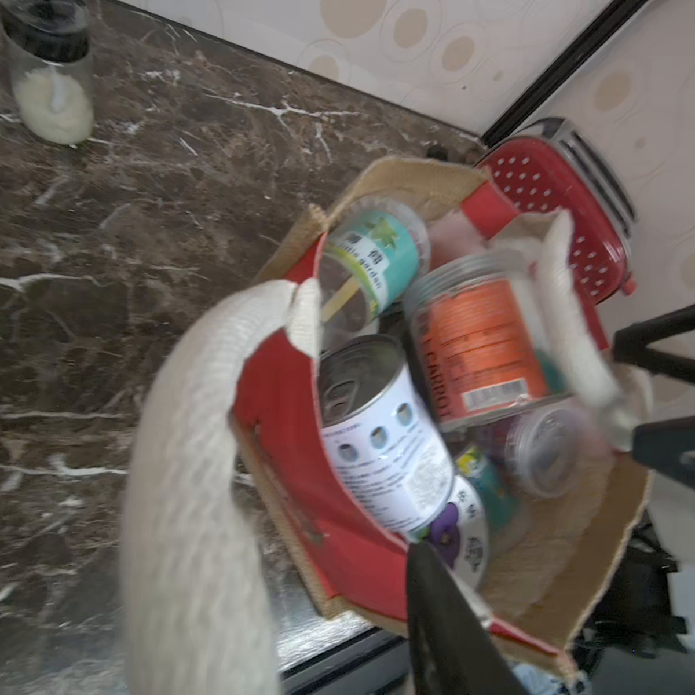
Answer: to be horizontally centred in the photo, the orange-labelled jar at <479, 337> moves left.
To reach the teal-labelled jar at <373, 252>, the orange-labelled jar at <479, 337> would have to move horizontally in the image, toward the left.
